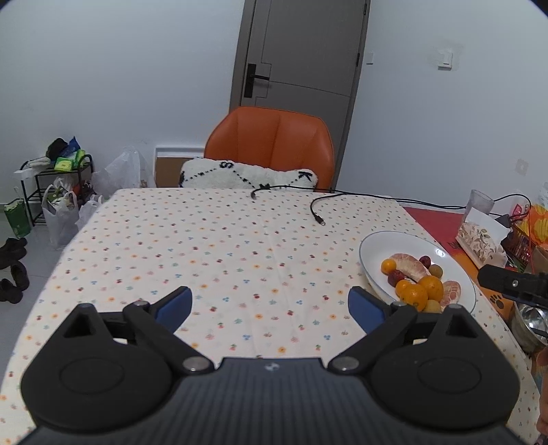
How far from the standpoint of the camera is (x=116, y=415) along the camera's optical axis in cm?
3.5

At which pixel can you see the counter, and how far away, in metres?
(205, 246), 0.375 metres

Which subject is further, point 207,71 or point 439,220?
point 207,71

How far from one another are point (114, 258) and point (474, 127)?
1235 mm

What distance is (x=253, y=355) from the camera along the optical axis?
232 millimetres

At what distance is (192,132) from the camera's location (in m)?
1.589

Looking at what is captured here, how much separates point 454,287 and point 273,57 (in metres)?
1.659

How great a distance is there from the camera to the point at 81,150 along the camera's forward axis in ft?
4.407

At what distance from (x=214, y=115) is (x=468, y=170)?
59.19 inches

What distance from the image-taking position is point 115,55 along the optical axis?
1152mm

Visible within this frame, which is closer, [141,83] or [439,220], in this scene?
[439,220]

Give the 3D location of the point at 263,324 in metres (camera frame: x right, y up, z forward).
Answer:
(-0.009, -0.106, 0.269)

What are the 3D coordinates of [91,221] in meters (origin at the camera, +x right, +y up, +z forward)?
(-0.327, 0.013, 0.378)

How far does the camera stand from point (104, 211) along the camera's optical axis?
0.414 m

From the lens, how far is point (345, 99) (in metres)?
1.643

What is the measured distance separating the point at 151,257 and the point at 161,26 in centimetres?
165.8

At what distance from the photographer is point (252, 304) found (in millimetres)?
292

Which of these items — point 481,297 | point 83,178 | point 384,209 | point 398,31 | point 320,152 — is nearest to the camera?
point 481,297
